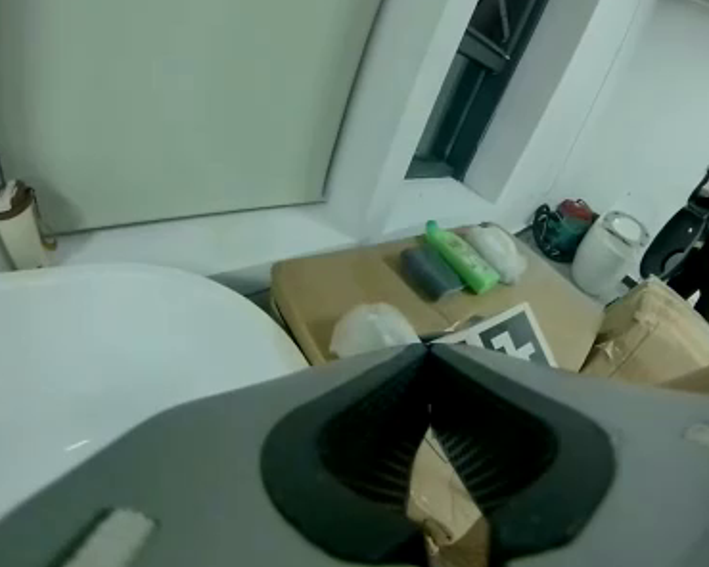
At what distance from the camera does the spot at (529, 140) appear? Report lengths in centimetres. approx. 105 centimetres
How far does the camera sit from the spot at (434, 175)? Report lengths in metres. approx. 1.34 metres
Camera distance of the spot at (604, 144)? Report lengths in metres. approx. 1.64 metres
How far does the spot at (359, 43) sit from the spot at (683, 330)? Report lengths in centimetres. approx. 114 centimetres
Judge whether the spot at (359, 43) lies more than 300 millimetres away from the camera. yes
